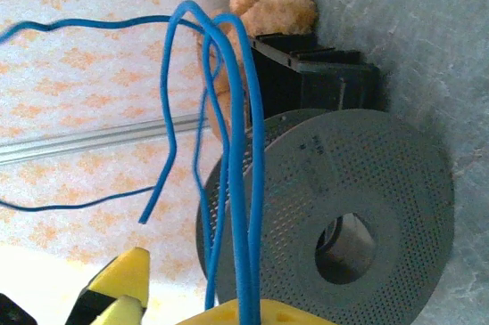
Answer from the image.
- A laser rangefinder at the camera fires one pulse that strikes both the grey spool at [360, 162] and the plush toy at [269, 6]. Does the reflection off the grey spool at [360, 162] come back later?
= no
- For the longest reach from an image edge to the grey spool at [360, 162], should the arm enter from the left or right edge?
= left
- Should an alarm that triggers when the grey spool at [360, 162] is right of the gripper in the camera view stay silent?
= no
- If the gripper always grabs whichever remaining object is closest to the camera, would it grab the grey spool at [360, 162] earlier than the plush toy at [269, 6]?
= yes
